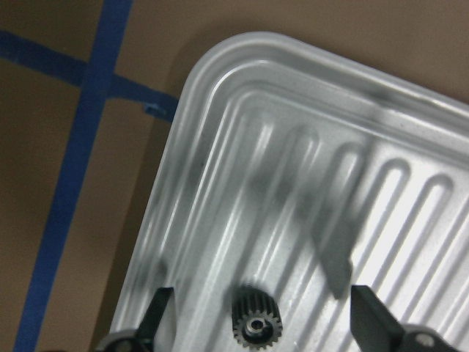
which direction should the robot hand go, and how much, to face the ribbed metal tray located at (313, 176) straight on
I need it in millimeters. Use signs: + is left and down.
[-19, -61]
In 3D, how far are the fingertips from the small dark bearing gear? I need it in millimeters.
14
